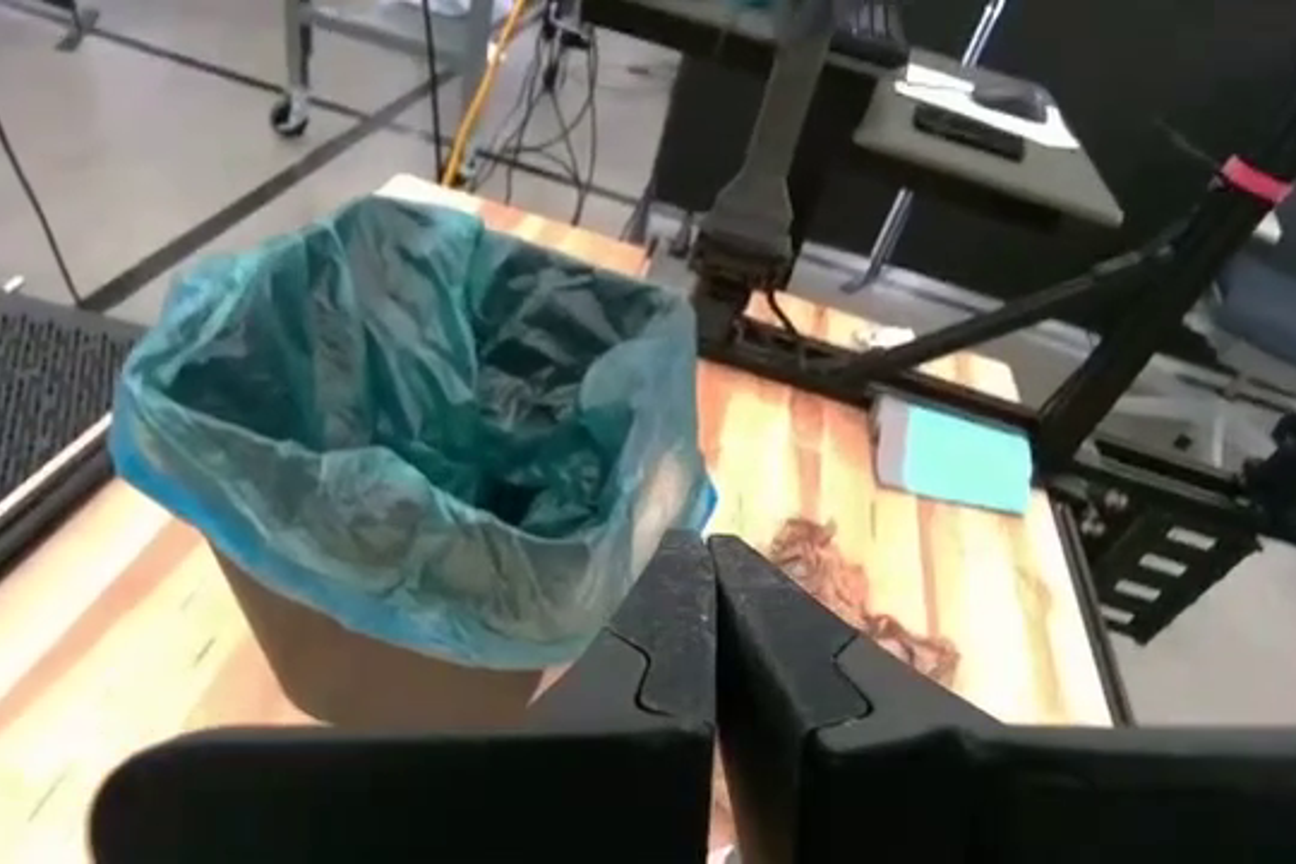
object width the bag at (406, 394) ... 23.4 centimeters
